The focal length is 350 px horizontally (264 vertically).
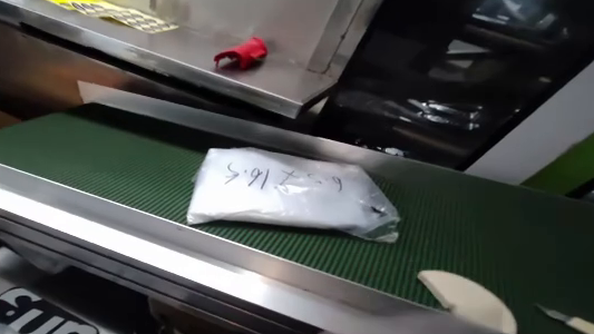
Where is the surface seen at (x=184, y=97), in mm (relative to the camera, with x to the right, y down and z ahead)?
(-198, -161, 645)

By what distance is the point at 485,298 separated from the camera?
32.4 cm

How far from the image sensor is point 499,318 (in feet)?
1.01

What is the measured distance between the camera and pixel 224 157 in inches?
18.81

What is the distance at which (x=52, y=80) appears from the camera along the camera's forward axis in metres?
0.73

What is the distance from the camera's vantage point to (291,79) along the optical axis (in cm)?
54.2

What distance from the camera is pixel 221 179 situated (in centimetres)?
42.2

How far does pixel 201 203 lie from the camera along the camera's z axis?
38.2cm

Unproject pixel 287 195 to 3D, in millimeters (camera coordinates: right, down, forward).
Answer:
(-11, 44, 410)

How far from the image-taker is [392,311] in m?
0.29

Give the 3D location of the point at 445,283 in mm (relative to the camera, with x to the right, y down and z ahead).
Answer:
(141, 147, 335)

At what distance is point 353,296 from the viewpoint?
0.30 m
